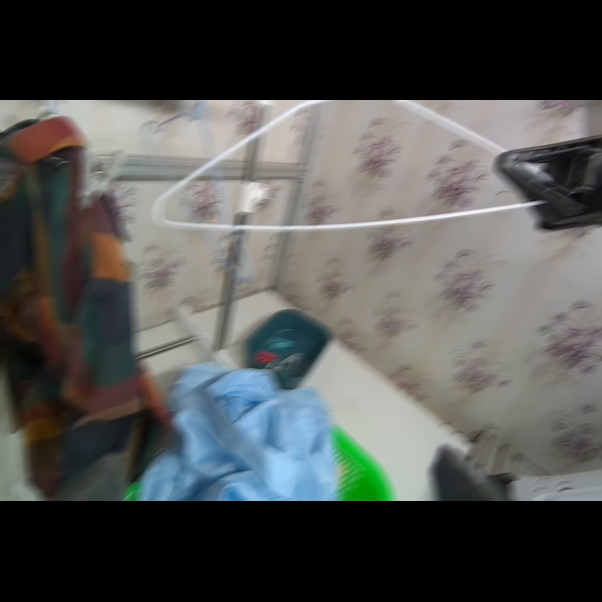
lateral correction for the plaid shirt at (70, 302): 8.6 in left.
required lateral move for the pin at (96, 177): Left.
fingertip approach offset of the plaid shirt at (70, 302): 8.9 in.
